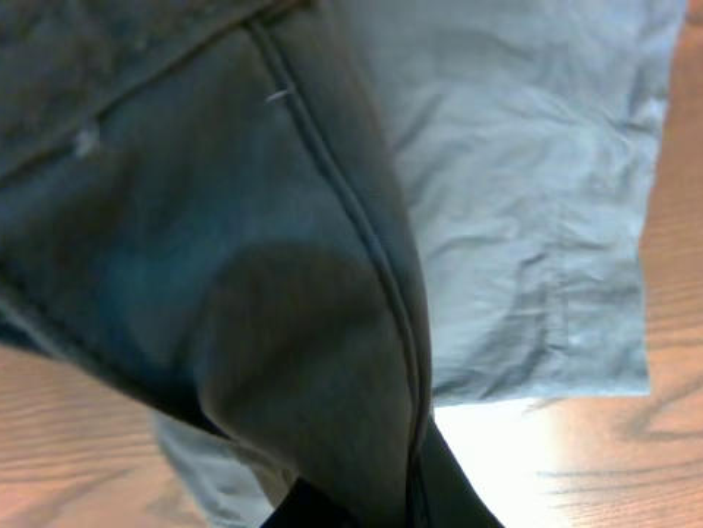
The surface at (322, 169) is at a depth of 9 in.
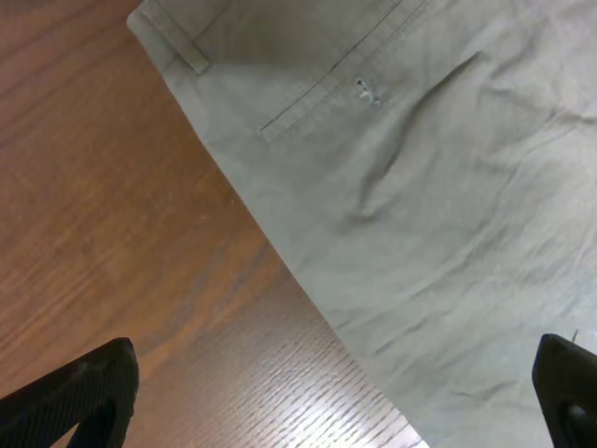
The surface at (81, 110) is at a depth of 12 in.
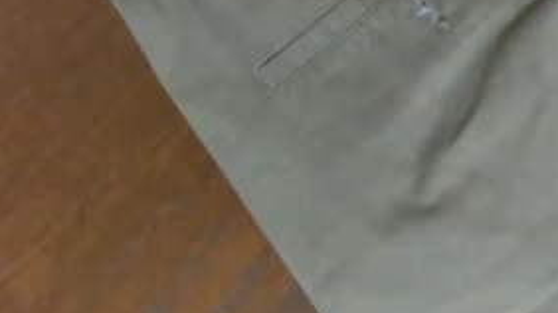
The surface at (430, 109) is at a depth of 10 in.
